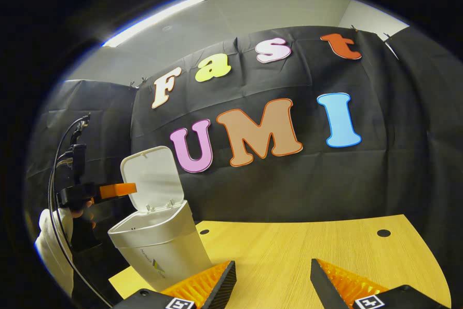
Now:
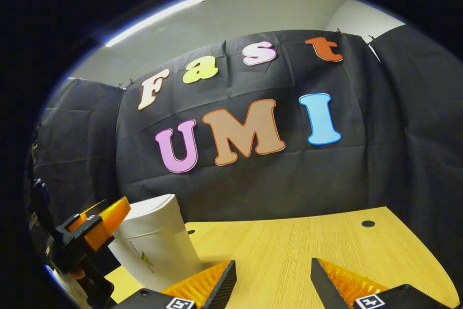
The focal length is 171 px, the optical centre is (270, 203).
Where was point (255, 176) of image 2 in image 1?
[271, 178]
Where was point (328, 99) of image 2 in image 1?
[348, 99]
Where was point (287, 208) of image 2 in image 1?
[303, 211]
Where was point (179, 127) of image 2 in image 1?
[194, 127]
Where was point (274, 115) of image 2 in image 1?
[291, 115]
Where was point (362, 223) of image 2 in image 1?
[377, 230]
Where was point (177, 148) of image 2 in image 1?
[192, 148]
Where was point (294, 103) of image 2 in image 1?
[312, 103]
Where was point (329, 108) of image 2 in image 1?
[349, 108]
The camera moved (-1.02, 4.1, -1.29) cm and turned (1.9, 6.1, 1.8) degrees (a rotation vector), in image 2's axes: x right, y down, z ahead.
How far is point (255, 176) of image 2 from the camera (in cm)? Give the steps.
In image 1: (271, 178)
Lens distortion: small
Without the rotation = (271, 178) rotated by (-1.9, -6.1, -1.8) degrees = (252, 184)
Shift in y = 184 - 176 = 8 px, too small to triangulate
Depth by eye ~ 78.1 cm
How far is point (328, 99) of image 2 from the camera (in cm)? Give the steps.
In image 1: (348, 99)
Lens distortion: too large to triangulate
Depth by eye ~ 61.1 cm
